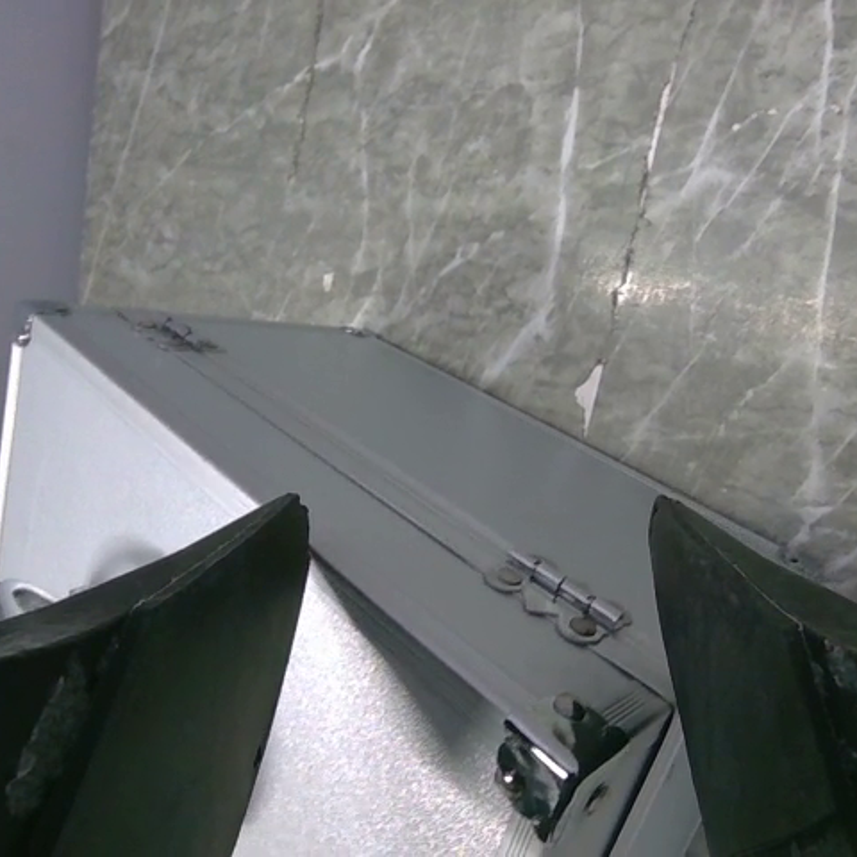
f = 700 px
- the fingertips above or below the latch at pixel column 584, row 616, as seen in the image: Above.
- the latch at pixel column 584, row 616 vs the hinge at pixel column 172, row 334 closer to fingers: The latch.
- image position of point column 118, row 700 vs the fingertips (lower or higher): Lower.
